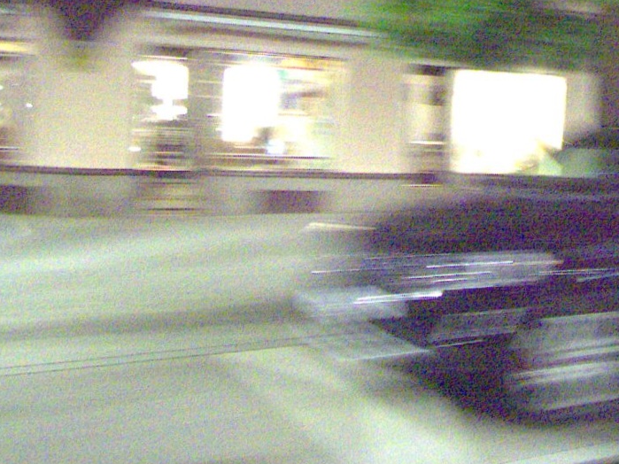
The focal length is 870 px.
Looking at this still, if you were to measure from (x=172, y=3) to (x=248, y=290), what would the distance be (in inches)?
273

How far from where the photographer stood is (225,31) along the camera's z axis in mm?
13710

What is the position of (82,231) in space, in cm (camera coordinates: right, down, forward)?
(-257, -2, 1040)

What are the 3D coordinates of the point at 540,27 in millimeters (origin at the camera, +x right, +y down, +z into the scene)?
(2011, -1706, 7301)

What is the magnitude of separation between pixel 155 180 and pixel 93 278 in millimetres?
6550

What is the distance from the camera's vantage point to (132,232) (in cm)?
1037

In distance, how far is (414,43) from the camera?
7566 millimetres

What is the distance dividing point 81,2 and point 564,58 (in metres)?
7.77

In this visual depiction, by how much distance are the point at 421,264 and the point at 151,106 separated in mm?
10155

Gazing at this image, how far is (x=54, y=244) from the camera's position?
953cm

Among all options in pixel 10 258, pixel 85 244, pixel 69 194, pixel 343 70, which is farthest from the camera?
pixel 343 70

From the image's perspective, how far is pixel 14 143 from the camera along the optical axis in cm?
1402

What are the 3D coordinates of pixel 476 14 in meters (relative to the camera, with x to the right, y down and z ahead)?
(1.40, -1.74, 7.08)

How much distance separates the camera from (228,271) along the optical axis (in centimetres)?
817

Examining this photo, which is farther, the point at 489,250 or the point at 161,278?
the point at 161,278

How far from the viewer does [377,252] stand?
4.89 m

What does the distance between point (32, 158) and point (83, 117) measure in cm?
98

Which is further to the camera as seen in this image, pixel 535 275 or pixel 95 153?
pixel 95 153

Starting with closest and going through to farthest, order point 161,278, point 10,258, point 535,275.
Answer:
point 535,275
point 161,278
point 10,258

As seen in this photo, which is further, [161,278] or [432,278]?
[161,278]

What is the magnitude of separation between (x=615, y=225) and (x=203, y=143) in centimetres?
1008

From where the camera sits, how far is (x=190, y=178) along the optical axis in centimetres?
1435

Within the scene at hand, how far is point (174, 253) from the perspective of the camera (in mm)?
9118
